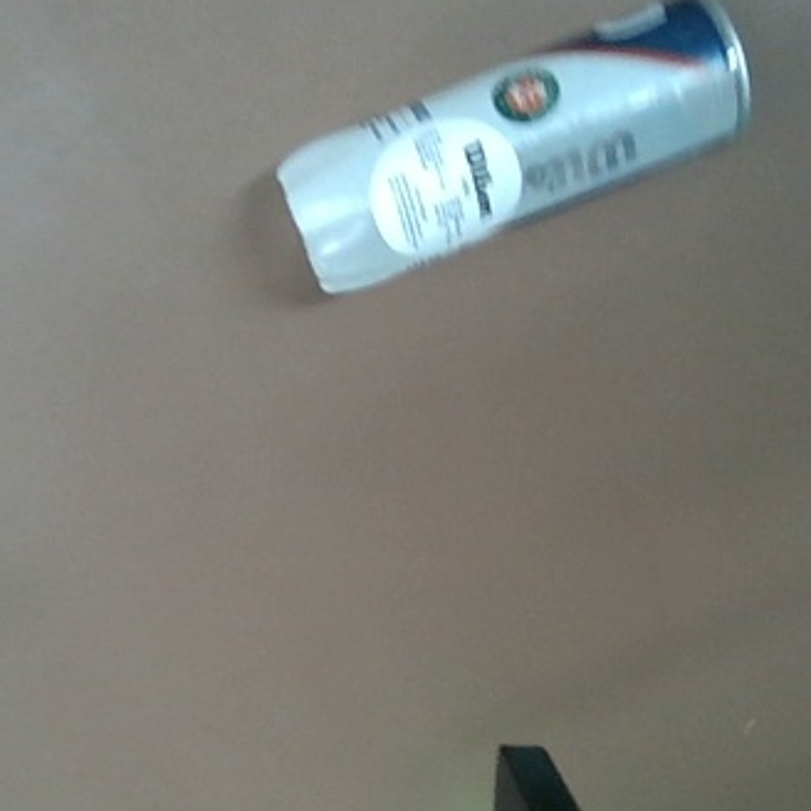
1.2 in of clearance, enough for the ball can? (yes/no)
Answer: No
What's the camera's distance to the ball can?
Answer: Around 17.0 in
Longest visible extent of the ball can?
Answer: Around 8.3 in
